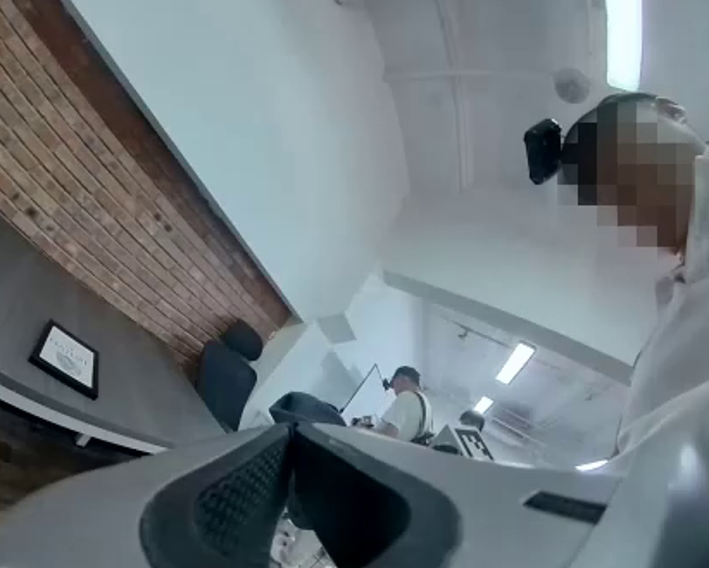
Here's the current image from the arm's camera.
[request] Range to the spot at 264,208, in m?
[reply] 1.255
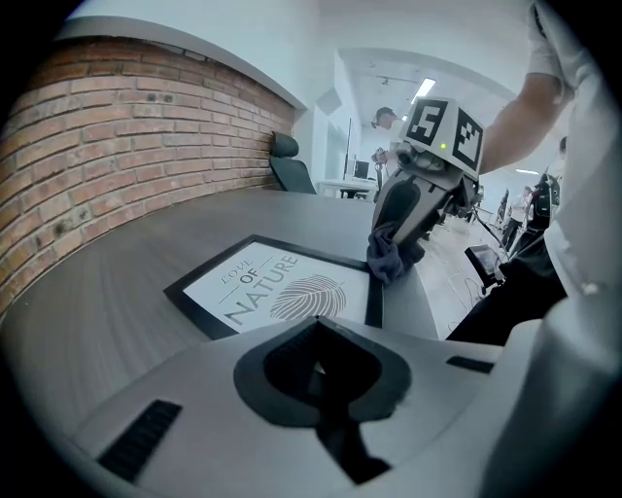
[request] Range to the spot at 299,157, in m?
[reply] 1.237
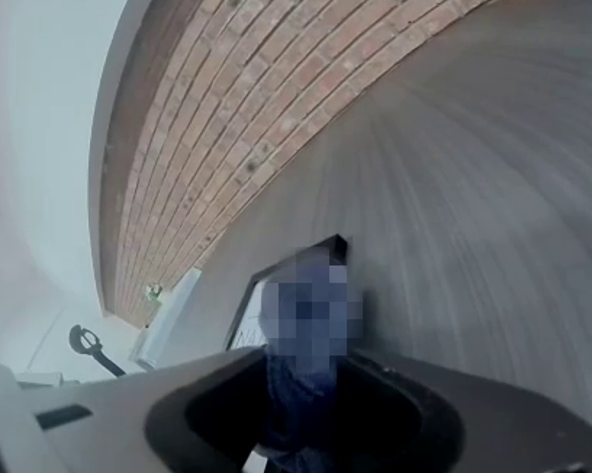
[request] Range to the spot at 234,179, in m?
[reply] 0.827
